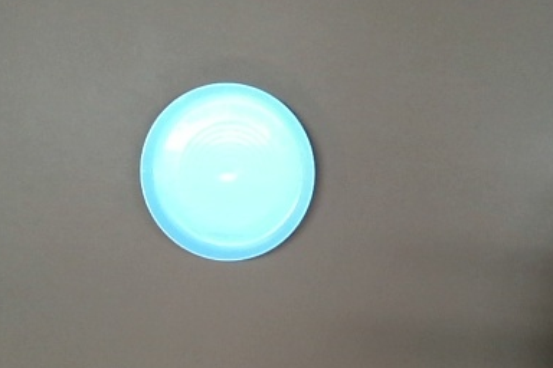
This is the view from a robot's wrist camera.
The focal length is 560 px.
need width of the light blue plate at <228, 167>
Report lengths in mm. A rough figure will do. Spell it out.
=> one hundred eighty-five millimetres
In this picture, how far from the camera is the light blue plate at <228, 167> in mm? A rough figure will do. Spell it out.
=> five hundred ninety-seven millimetres
